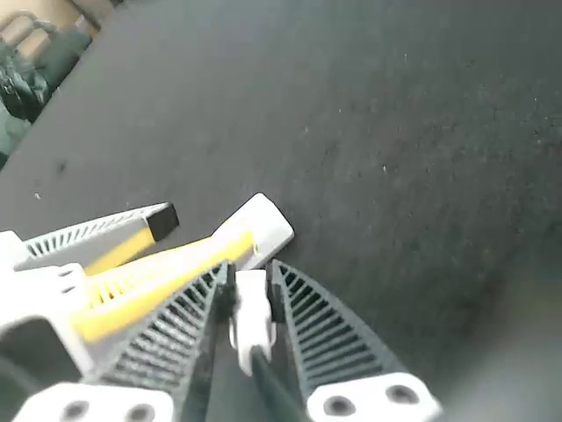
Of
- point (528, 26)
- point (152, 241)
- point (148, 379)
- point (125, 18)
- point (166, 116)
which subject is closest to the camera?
point (148, 379)

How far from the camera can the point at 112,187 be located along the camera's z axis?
381 mm

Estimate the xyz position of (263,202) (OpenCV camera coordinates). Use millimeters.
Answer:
(-7, -2, 243)

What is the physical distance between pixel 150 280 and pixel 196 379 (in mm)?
47

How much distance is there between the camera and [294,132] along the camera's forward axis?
0.278 m

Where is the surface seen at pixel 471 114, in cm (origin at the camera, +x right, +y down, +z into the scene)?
(10.2, -4.8, 21.1)

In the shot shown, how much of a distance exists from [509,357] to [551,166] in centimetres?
8.5

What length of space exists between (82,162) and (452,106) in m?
0.383

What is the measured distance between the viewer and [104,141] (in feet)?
1.427

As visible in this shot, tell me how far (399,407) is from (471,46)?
222 millimetres

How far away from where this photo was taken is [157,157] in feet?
1.189

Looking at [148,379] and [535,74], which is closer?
[148,379]

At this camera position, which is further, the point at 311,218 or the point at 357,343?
the point at 311,218

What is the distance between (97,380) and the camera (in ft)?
0.259

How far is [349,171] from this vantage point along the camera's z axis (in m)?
0.237

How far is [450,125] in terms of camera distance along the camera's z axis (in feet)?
0.704

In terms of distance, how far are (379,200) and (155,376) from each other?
162mm

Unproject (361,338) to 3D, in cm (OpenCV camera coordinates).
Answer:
(2.0, 3.0, 9.2)

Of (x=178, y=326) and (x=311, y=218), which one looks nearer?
(x=178, y=326)

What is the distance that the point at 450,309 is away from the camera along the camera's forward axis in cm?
17.4

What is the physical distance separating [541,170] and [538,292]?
56 millimetres

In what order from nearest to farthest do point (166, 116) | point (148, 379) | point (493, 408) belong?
point (148, 379), point (493, 408), point (166, 116)

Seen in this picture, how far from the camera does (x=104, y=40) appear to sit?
59.2 centimetres
